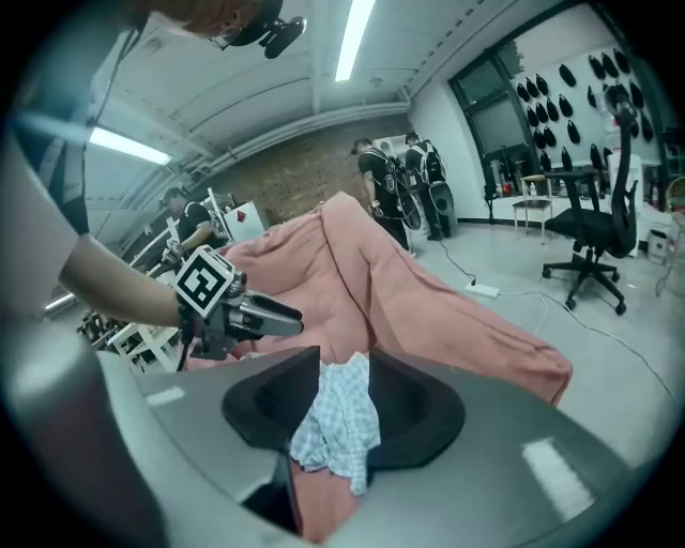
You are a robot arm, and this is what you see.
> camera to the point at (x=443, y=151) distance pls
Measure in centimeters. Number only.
238.3
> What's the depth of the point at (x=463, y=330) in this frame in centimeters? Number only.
16.8
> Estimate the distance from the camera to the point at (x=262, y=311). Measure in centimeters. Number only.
20.8
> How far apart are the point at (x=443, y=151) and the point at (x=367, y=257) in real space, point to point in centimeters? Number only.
344.4
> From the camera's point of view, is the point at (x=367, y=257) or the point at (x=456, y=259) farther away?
point at (x=456, y=259)
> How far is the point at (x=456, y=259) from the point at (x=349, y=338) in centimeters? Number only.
166.5
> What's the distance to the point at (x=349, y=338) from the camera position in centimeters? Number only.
43.9
